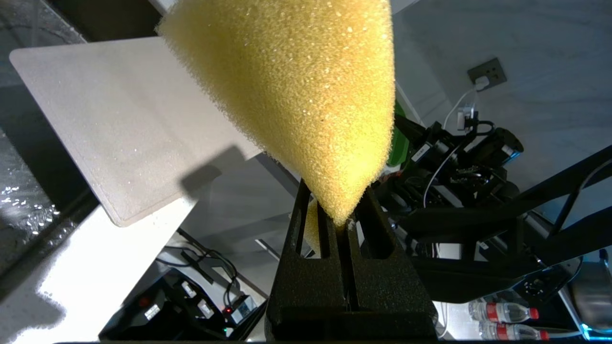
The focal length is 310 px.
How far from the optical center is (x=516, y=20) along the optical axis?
846mm

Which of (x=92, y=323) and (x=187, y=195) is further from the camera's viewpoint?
(x=187, y=195)

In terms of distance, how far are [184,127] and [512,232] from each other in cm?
47.4

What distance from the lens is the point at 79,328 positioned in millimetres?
347

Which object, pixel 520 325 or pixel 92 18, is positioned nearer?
pixel 92 18

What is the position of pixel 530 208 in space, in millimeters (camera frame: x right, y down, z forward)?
(201, 28, 272)

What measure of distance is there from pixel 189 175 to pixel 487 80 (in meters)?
0.949

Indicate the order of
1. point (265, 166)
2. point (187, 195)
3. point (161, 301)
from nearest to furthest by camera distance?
point (187, 195) → point (265, 166) → point (161, 301)

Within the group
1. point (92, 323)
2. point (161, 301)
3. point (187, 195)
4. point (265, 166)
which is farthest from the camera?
point (161, 301)

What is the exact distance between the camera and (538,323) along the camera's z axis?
1106 mm

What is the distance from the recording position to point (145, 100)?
1.569 feet

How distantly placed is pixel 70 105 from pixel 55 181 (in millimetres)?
221

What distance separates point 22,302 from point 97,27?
1.732ft

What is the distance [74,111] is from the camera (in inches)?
15.84

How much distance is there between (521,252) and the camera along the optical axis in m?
0.222

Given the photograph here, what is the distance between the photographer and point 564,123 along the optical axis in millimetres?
984

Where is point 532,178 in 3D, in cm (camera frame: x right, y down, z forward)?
(85.7, 0.7, 115.2)

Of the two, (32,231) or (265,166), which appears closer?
(32,231)

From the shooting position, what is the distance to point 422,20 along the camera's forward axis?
92.9 centimetres

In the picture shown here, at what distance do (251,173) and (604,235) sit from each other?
2.242 ft

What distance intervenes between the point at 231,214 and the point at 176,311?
0.379 meters

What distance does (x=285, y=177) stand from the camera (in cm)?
75.6

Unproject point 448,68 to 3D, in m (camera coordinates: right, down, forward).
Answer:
(0.463, -0.351, 0.993)
